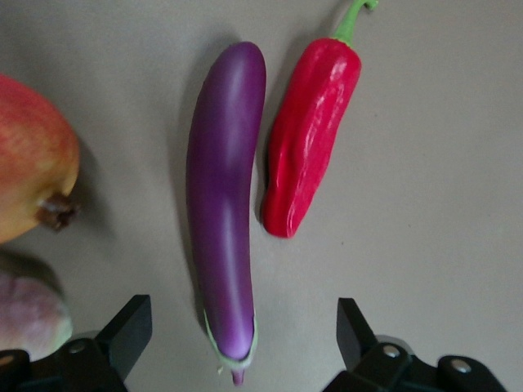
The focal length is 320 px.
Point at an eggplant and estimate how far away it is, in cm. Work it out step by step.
Position in the image: (221, 204)
Endpoints: (187, 211), (249, 213)
Apparent size = sqrt((249 - 187)^2 + (213 - 211)^2) = 62 px
Real size ≈ 3.9 cm
Depth = focal length * real size / apparent size = 320 * 3.9 / 62 = 20.1 cm
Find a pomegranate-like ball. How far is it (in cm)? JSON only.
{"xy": [33, 159], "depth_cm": 12.1}
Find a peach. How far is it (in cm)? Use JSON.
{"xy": [29, 314], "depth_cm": 16.8}
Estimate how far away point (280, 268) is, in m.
0.259
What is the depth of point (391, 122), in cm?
25.0
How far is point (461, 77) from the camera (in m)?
0.258
